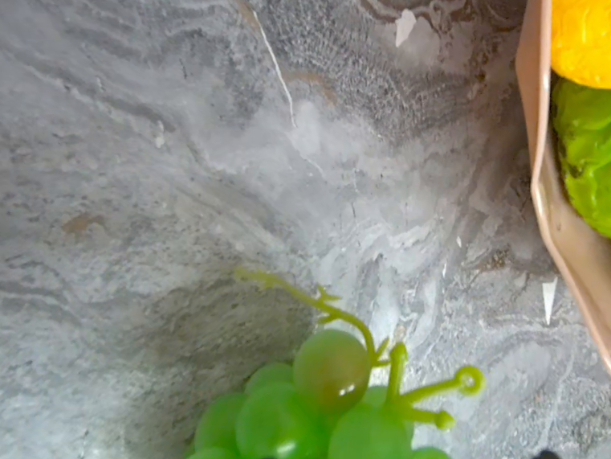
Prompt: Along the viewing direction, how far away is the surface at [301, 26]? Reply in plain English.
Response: Approximately 0.166 meters.

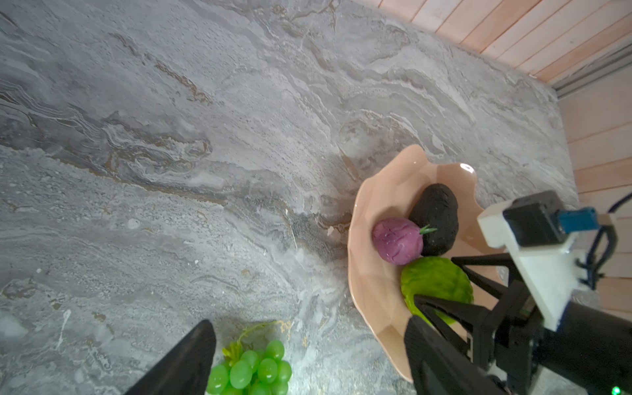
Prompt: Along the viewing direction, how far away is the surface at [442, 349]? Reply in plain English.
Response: Approximately 0.072 meters.

